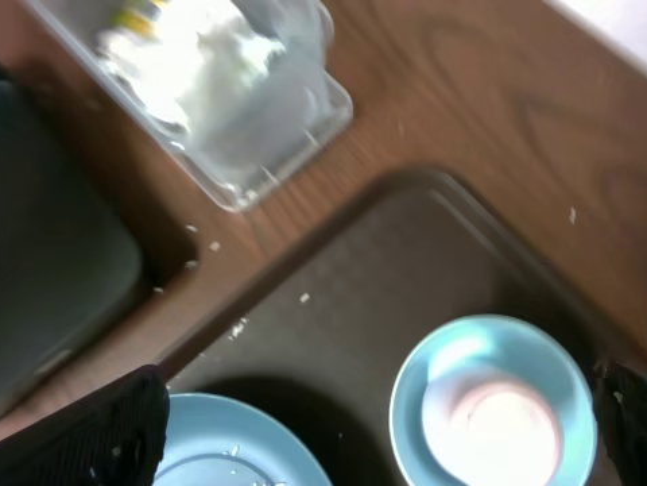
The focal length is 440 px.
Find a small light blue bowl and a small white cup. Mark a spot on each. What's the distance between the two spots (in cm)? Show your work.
Small light blue bowl: at (496, 342), depth: about 27.2 cm
Small white cup: at (491, 423), depth: about 21.6 cm
Offset across the image: about 3.3 cm
Depth offset = 27.2 - 21.6 = 5.6 cm
Straight-line distance = sqrt(offset across the image^2 + depth offset^2) = sqrt(3.3^2 + 5.6^2) = 6.5 cm
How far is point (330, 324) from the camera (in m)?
0.320
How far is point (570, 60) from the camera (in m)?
0.382
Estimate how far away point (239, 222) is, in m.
0.344
